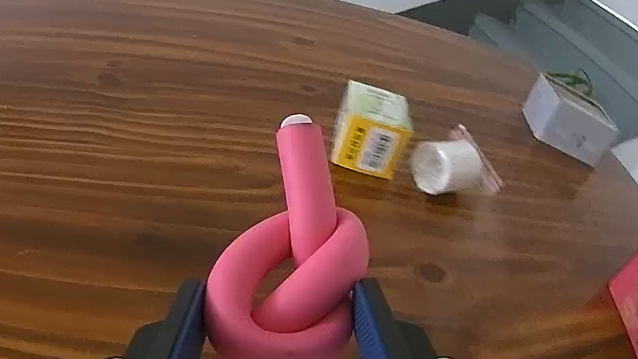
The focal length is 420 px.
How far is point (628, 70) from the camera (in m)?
1.160
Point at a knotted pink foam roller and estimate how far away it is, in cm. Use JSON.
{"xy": [286, 338], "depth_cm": 10.6}
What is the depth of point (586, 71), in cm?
123.3
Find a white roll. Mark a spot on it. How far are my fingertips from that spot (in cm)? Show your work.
Where the fingertips would meet: pixel (279, 289), depth ≈ 13.1 cm
White roll: pixel (444, 166), depth ≈ 27.1 cm
Forward = object depth − fingertip depth = 27.1 − 13.1 = 14.0 cm
Right of the fingertips ≈ 11.3 cm
Down from the fingertips ≈ -4.4 cm
Distance = √(forward² + right² + down²) = √(14.0² + 11.3² + (-4.4)²) = 18.5 cm
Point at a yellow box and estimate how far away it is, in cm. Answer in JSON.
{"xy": [373, 130], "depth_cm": 27.1}
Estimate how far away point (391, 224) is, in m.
0.262
